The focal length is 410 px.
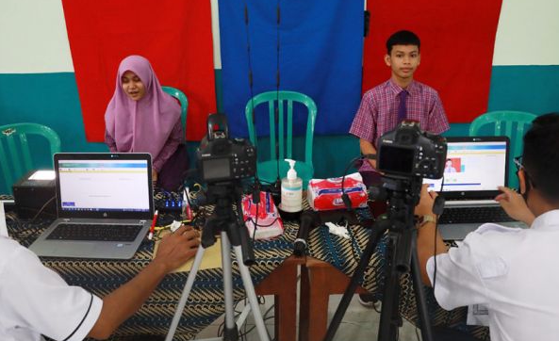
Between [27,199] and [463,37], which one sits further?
[463,37]

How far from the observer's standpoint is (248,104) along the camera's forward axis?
8.67ft

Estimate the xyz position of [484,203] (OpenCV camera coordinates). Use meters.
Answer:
(0.80, 0.13, 1.61)

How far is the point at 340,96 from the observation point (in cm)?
287

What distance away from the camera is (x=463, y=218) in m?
1.54

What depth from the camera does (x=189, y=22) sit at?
2694 millimetres

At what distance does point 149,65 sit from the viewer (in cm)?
236

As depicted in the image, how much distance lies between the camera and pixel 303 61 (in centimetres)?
275

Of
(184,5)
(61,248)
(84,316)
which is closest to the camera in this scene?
(84,316)

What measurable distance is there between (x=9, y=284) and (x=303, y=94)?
6.88ft

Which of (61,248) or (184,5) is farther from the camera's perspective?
(184,5)

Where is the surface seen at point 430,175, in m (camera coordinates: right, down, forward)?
(0.38, 0.01, 1.02)

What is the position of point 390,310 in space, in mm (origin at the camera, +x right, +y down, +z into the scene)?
(302, 380, 1126)

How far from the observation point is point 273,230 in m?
1.42

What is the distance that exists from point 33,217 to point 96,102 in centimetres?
158

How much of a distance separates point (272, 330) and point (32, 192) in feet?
4.14

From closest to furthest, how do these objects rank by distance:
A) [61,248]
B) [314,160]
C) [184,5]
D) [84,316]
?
[84,316] → [61,248] → [184,5] → [314,160]

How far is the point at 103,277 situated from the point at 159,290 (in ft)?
0.62

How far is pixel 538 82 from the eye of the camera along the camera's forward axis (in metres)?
3.02

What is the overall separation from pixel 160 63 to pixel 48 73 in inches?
34.5

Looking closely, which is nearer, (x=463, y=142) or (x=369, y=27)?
(x=463, y=142)

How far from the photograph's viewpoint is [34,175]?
159 cm

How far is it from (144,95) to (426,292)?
6.15ft
